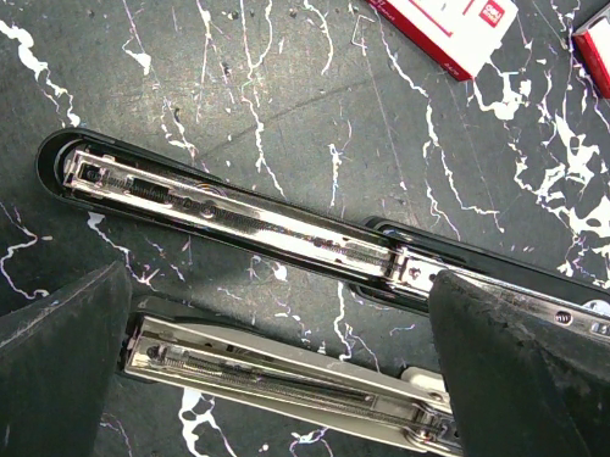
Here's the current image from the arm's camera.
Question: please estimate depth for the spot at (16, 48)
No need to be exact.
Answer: 7 in

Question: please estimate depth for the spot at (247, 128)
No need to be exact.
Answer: 9 in

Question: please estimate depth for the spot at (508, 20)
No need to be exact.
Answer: 9 in

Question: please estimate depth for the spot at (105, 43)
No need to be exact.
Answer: 8 in

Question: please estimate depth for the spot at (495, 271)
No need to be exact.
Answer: 10 in

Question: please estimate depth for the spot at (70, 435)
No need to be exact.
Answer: 4 in

